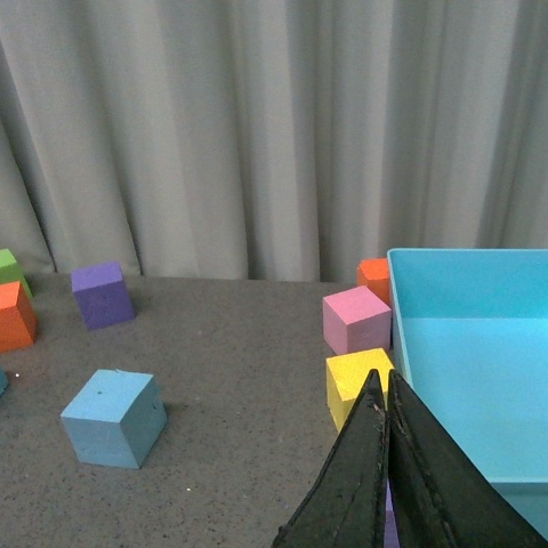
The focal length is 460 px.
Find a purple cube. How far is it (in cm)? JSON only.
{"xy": [98, 284], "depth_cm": 55.8}
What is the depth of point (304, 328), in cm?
58.5
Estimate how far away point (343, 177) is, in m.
0.655
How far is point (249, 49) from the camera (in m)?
0.568
